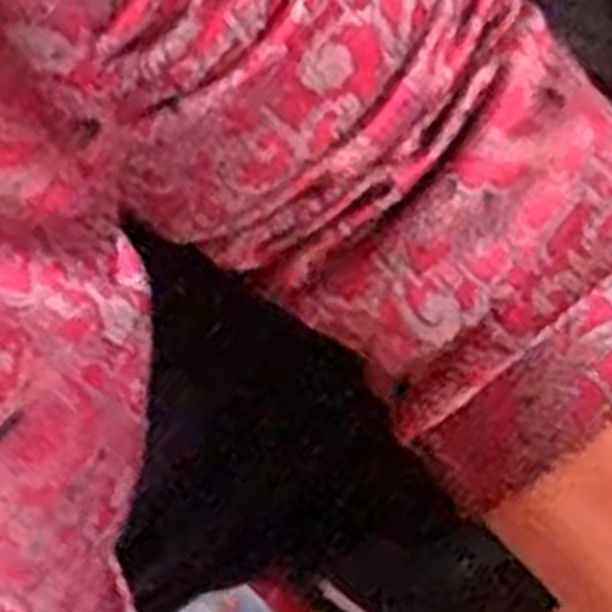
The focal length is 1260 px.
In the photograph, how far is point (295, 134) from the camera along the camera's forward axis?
10.25 inches

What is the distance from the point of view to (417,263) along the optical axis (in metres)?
0.274

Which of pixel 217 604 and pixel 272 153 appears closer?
pixel 272 153

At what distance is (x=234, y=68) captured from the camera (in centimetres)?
24.6

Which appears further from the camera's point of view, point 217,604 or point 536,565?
point 217,604

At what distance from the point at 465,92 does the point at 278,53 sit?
50 mm

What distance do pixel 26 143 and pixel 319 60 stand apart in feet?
0.196

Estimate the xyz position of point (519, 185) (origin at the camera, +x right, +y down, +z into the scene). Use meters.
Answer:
(0.045, -0.025, 0.270)

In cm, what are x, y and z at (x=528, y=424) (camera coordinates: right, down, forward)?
(4.7, 2.5, 26.7)

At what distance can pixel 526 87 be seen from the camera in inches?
10.97

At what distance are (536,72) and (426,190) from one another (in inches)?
1.49

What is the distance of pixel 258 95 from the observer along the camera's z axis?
251 mm

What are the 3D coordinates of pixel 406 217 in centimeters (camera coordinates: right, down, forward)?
(2.2, -1.9, 27.4)

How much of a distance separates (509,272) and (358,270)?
3.4 cm

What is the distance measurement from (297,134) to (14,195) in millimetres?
60

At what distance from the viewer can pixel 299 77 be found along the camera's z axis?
0.821ft

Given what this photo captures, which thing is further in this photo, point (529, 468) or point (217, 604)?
point (217, 604)

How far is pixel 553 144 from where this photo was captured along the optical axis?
274 millimetres

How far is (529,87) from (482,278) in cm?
4.4

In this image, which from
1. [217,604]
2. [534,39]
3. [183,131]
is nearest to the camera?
[183,131]

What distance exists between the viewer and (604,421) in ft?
0.843

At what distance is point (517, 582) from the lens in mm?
598

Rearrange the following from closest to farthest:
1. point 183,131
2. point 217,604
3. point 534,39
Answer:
1. point 183,131
2. point 534,39
3. point 217,604
